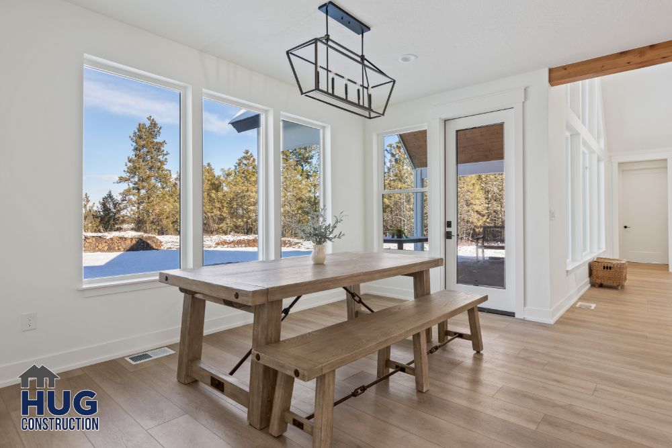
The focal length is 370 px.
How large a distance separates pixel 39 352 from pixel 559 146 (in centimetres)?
505

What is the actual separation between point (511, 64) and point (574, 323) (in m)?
2.68

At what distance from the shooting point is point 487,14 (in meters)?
2.78

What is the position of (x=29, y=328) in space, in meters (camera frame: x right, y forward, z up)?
(-2.05, 2.48, -0.70)

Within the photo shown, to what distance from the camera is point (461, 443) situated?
5.75 ft

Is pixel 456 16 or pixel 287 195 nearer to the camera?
pixel 456 16

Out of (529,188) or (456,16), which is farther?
(529,188)

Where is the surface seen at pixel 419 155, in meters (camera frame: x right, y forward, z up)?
(1.11, 4.93, 0.91)

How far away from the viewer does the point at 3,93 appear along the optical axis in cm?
238

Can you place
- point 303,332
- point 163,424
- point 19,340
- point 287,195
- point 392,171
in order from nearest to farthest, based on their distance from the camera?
point 163,424 → point 19,340 → point 303,332 → point 287,195 → point 392,171

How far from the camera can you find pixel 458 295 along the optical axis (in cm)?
305

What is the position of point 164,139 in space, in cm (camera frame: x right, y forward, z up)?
(-154, 334, 76)

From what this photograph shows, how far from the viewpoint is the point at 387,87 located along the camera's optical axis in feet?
14.7

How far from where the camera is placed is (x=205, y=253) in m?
3.59

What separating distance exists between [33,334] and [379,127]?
438 cm

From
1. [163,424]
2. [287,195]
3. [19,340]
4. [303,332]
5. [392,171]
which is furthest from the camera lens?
[392,171]

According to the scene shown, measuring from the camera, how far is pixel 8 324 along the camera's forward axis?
7.86ft

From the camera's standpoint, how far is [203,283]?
81.0 inches

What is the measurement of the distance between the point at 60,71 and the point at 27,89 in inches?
10.2

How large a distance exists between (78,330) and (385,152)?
13.4ft

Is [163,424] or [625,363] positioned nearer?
[163,424]

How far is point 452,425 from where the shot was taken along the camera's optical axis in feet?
6.28

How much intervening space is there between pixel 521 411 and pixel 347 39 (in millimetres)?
2990
